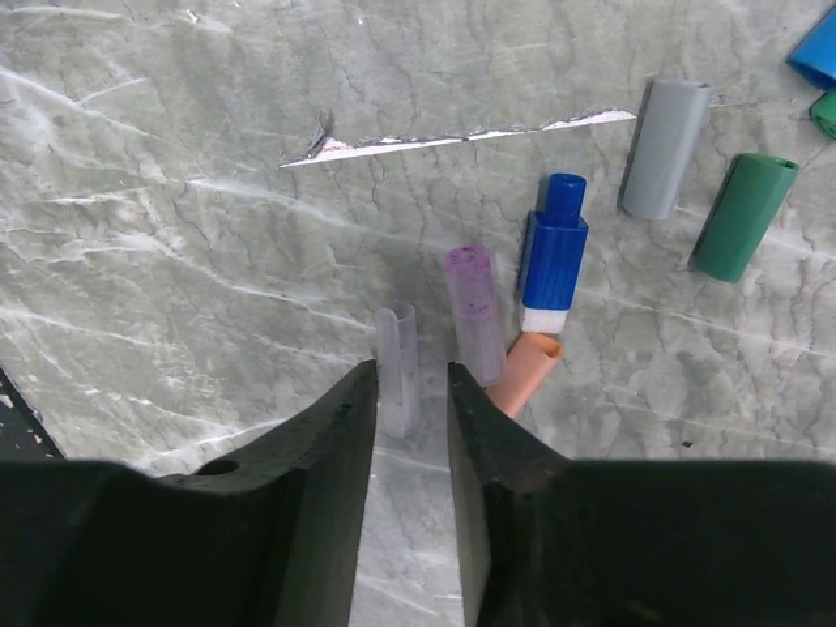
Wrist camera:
What would you say the width of the purple cap @ (473, 311) is, in centimeters?
It measures about 1.3 cm.

What's the straight distance from the purple cap @ (473, 311) over to the pale cap @ (395, 353), in centimeters?
My estimate is 3.1 cm.

The purple cap @ (473, 311) is how far from the camera, in centimeters?
Close to 13.6 cm.

How long is the purple cap @ (473, 311) please, in centimeters?
Looks like 4.1 cm.

